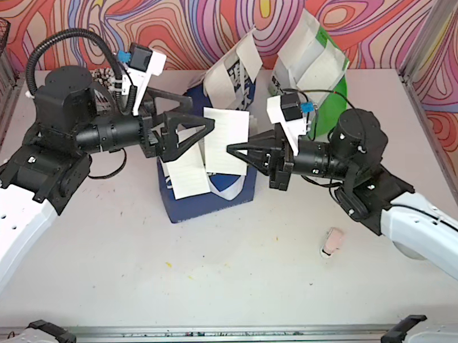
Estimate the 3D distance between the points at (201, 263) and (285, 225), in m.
0.208
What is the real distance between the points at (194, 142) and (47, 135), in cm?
18.9
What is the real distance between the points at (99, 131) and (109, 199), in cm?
46.5
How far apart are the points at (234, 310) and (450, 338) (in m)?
0.377
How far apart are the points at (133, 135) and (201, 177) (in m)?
0.270
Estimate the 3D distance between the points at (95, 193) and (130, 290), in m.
0.242
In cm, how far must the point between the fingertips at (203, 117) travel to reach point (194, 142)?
6.3
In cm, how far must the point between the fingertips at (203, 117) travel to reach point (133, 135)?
11.0
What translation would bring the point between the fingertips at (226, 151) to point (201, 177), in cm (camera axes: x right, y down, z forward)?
-3.8, 6.2, 12.2
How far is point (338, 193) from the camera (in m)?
0.623
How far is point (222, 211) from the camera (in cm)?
94.6
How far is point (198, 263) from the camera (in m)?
0.877
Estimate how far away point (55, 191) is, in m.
0.485
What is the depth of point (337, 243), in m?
0.879
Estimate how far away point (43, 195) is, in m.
0.473
